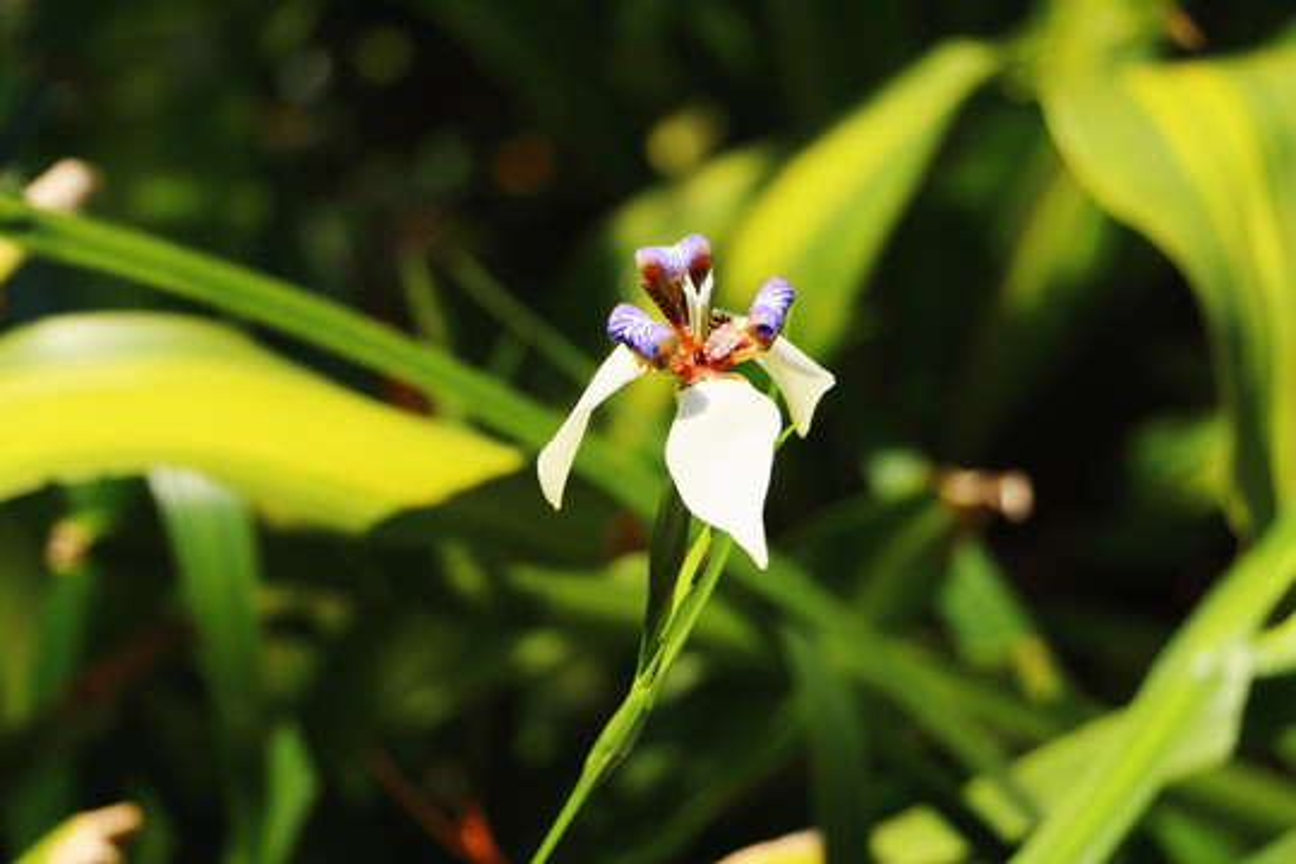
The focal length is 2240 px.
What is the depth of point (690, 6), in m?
0.81
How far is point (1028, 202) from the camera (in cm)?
69.0
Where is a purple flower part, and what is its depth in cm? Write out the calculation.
Position in the image: (673, 274)
Edges: (661, 308), (690, 236)
Apparent size = √((690 − 661)² + (308 − 236)²) = 78 px
Physical size ≈ 1.1 cm
Depth = focal length × physical size / apparent size = 2240 × 1.1 / 78 = 31.6 cm
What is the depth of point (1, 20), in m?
0.80
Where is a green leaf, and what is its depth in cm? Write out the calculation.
Position in the image: (850, 193)
Edges: (742, 306), (968, 42)
Apparent size = √((968 − 742)² + (306 − 42)²) = 348 px
Physical size ≈ 9.4 cm
Depth = focal length × physical size / apparent size = 2240 × 9.4 / 348 = 60.5 cm
